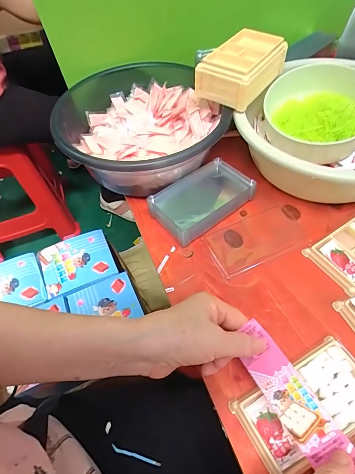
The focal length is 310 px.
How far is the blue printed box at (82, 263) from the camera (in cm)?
74.7
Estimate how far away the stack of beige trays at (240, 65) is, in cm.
45.8
